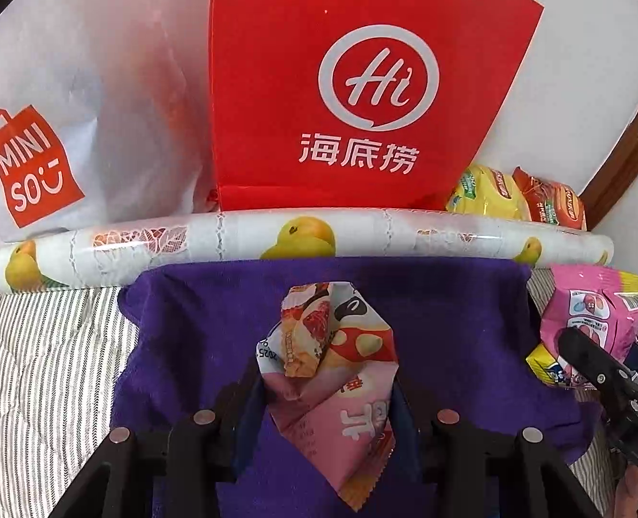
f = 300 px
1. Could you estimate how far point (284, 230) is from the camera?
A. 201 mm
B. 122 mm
A. 201 mm
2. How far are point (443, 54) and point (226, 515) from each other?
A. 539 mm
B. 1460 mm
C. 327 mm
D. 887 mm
C. 327 mm
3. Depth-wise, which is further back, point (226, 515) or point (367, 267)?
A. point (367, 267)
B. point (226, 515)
A. point (367, 267)
